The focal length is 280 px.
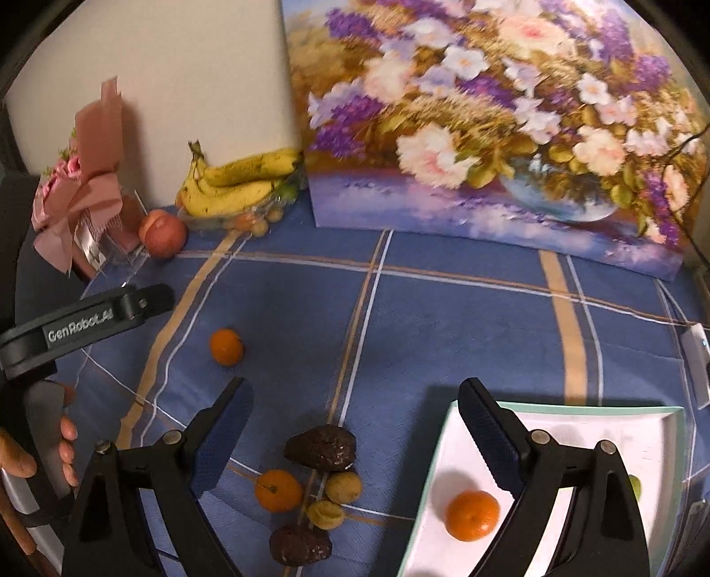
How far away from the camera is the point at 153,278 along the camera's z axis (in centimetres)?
35.0

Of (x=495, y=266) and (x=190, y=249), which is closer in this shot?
(x=495, y=266)

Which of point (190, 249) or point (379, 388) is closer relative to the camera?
point (379, 388)

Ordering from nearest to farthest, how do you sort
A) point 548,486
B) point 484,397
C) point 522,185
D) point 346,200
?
point 548,486
point 484,397
point 522,185
point 346,200

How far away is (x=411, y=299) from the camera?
25.8 cm

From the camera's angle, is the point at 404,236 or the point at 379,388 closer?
the point at 379,388

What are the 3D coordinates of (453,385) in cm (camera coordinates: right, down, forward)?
(8.0, 7.7, 19.9)

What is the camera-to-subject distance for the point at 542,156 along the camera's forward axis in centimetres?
21.4

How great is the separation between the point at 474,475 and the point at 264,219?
0.373 meters

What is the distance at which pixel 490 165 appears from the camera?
24.3cm

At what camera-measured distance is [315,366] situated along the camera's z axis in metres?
0.228

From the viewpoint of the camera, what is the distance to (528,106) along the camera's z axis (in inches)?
7.37

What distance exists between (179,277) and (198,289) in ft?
0.198

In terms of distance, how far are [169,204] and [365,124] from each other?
498mm

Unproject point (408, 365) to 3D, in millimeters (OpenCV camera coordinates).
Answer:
(45, 63, 216)

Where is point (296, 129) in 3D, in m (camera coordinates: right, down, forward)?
(-0.085, -0.234, 0.346)

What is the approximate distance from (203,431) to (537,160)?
33.9 cm

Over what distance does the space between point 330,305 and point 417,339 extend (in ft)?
0.297

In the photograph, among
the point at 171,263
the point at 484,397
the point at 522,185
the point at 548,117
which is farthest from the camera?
the point at 171,263

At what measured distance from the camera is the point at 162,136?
37.0 centimetres

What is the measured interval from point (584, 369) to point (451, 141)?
258 mm

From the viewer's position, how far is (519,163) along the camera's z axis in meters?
0.230

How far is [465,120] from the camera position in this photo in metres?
0.222
